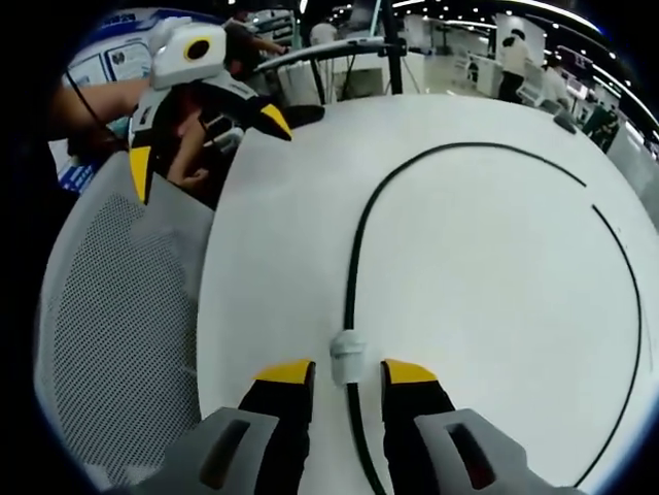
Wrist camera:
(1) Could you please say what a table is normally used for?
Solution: A table is normally used as a flat surface for placing things or working on.
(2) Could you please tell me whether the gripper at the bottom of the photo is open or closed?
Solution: It is open.
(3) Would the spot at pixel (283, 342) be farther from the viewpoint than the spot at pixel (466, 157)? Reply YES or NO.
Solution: NO
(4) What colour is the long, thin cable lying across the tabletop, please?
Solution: The cable is black.
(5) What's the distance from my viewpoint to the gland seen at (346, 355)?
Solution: 11.7 centimetres
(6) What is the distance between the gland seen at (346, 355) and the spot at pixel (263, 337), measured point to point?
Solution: 6.8 centimetres
